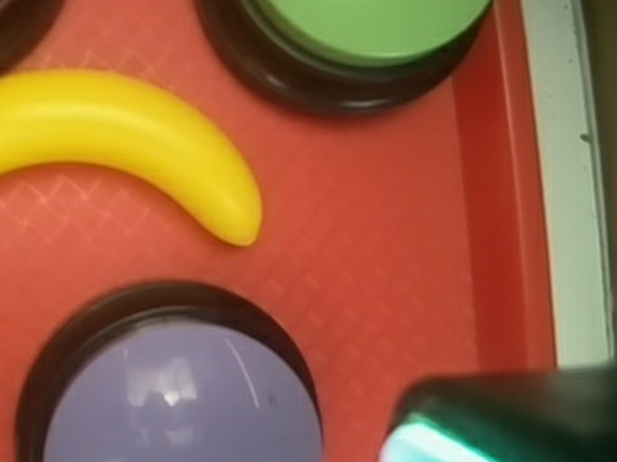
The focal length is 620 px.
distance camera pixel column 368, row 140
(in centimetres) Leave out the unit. 20.0
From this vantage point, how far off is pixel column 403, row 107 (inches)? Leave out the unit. 8.0
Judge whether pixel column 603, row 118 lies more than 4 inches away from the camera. yes
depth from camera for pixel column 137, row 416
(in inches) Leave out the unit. 5.5
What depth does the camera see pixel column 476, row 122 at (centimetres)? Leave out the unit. 20.5
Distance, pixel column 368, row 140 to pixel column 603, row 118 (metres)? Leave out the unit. 0.092
